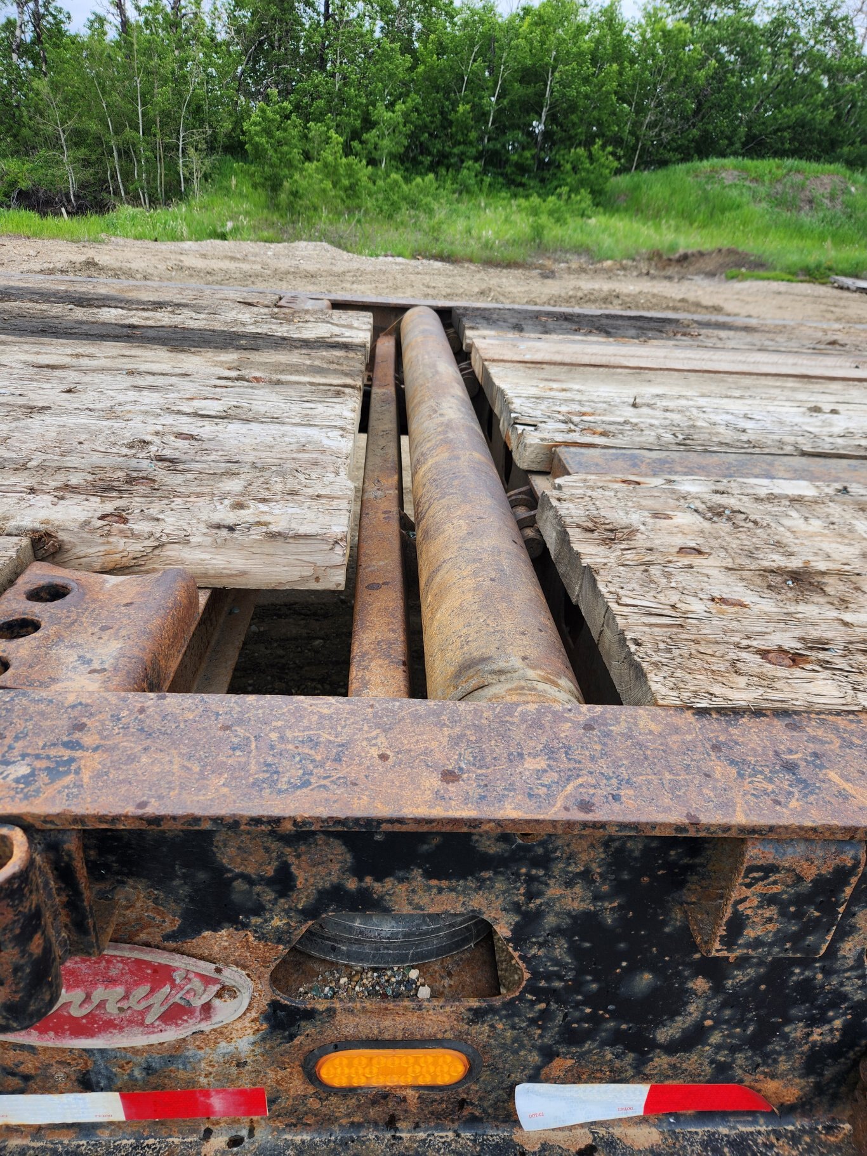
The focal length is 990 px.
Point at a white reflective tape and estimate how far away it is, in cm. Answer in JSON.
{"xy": [575, 1104], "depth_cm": 106.7}
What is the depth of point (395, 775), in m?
0.822
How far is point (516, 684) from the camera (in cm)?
99.8
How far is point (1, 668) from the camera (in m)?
0.953
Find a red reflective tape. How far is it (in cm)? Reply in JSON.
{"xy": [193, 1103], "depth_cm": 104.1}
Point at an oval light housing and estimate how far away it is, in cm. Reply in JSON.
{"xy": [392, 1065], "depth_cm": 102.9}
